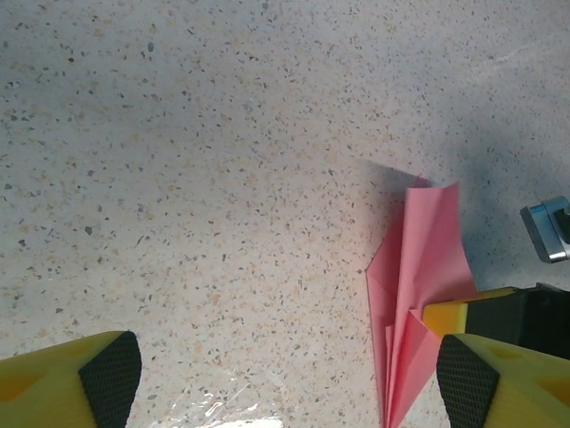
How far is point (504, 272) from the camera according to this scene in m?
0.360

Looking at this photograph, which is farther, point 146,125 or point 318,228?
point 318,228

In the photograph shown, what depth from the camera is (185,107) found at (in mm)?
212

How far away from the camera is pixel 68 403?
64 millimetres

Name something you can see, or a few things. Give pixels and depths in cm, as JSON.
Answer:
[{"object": "paper", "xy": [421, 263], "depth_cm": 27.8}]

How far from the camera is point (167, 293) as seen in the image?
0.200 meters

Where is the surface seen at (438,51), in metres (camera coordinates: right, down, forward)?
(0.137, -0.145, 0.330)

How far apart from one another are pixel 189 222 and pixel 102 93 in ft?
0.264

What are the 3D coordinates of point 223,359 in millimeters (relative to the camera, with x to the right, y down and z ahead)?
(-35, 84, 213)

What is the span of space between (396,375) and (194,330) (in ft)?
0.526

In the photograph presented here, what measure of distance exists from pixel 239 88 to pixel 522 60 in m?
0.347

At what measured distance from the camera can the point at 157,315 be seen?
196 millimetres

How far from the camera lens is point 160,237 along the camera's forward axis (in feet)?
0.656

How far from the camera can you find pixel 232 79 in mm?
228

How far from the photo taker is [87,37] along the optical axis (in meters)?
0.188

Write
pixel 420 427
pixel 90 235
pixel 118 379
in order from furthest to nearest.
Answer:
1. pixel 420 427
2. pixel 90 235
3. pixel 118 379

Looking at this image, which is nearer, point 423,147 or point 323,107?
point 323,107
